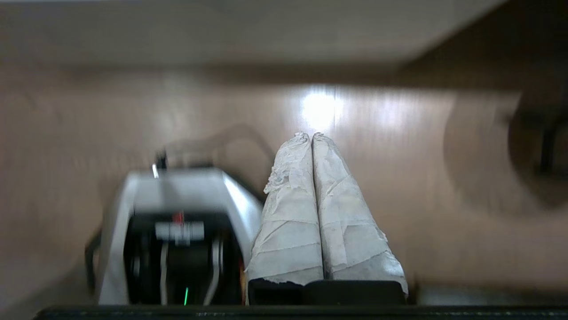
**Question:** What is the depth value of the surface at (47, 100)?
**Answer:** That's 96.7 centimetres.

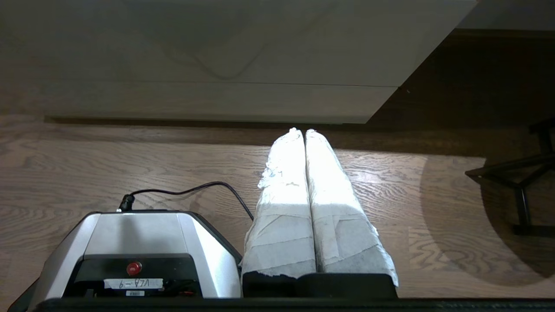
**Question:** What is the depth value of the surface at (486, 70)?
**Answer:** That's 93.8 centimetres.

